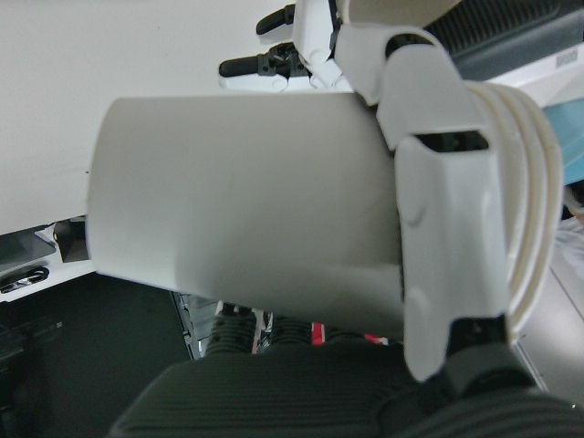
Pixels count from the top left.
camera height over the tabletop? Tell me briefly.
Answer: The camera is 0.329 m above the tabletop.
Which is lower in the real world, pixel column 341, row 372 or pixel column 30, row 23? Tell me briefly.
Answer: The one that's lower is pixel column 30, row 23.
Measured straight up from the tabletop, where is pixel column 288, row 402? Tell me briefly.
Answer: Pixel column 288, row 402 is 0.329 m above the tabletop.
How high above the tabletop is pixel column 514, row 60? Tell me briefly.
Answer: Measured up from the tabletop, pixel column 514, row 60 is at 0.255 m.
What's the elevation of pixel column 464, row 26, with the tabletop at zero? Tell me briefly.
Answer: Measured up from the tabletop, pixel column 464, row 26 is at 0.244 m.
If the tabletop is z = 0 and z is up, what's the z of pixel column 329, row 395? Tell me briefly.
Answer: Measured up from the tabletop, pixel column 329, row 395 is at 0.331 m.
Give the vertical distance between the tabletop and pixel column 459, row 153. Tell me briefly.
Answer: Pixel column 459, row 153 is 0.304 m above the tabletop.
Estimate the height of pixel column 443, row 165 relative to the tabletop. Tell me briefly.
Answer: Pixel column 443, row 165 is 0.305 m above the tabletop.
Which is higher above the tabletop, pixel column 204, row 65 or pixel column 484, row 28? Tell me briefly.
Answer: The one that's higher is pixel column 484, row 28.
